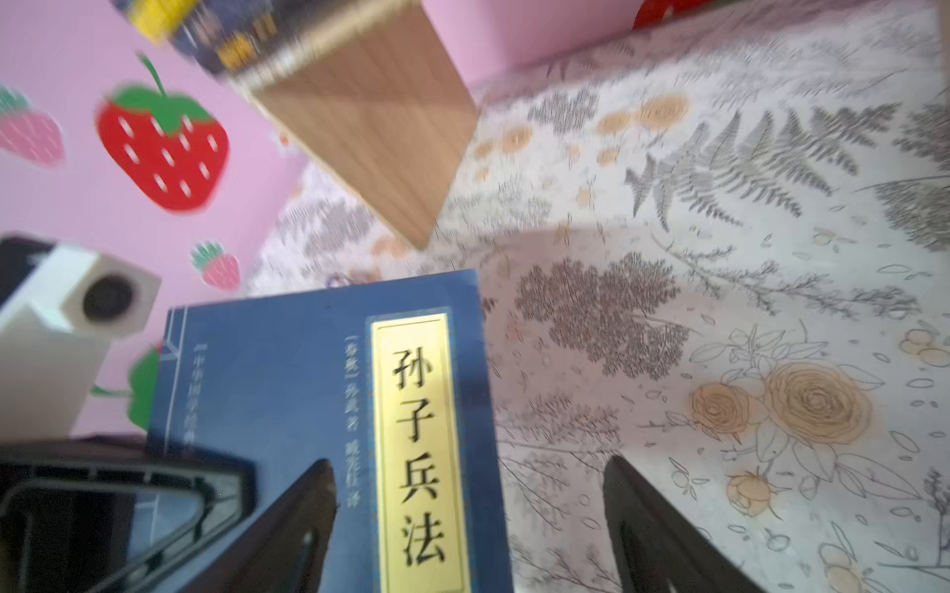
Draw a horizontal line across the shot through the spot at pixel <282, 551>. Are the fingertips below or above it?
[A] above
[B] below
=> [A]
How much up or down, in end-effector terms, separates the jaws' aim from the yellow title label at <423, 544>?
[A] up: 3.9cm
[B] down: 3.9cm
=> [B]
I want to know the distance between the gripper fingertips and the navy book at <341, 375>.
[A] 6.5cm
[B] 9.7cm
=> [A]
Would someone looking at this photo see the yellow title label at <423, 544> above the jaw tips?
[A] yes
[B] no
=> [B]
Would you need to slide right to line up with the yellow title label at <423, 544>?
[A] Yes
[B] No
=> [B]
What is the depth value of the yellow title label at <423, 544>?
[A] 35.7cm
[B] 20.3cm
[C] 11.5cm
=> [C]
